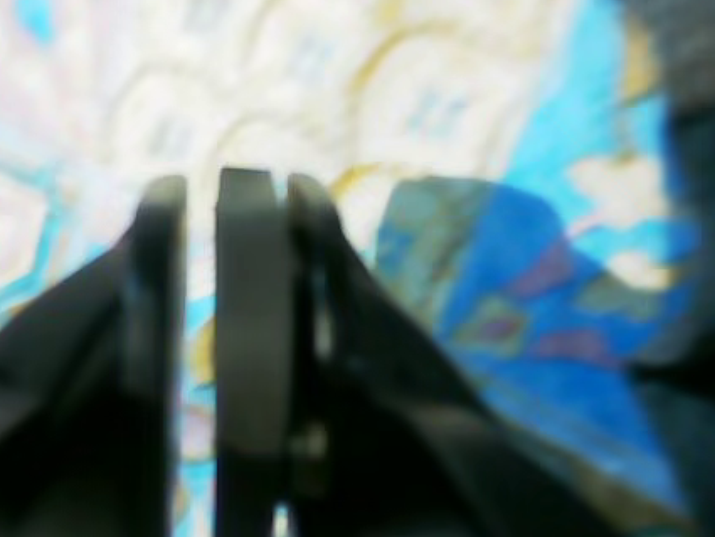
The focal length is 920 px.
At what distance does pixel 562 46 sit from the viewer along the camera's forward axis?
0.173 m

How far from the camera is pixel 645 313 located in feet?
0.578

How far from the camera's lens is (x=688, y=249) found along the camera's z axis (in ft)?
0.554

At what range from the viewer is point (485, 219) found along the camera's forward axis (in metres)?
0.184

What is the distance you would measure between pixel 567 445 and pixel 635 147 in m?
0.058

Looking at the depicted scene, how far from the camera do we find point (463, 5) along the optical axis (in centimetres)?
17.8

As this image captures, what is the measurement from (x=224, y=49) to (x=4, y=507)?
0.145m

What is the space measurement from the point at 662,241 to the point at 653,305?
0.47 inches

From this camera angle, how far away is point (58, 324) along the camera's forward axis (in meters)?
0.086

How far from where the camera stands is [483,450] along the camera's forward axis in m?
0.076

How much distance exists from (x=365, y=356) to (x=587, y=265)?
0.334 feet

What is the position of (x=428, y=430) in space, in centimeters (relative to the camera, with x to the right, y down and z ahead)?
(0.6, 1.3, 7.7)

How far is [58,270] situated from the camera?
0.226m

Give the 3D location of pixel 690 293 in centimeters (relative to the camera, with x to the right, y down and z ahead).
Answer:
(5.7, 0.5, 16.9)

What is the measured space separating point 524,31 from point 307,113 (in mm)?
46

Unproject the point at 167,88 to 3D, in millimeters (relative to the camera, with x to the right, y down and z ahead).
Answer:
(-44, -41, 205)

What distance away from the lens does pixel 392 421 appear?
0.080 metres
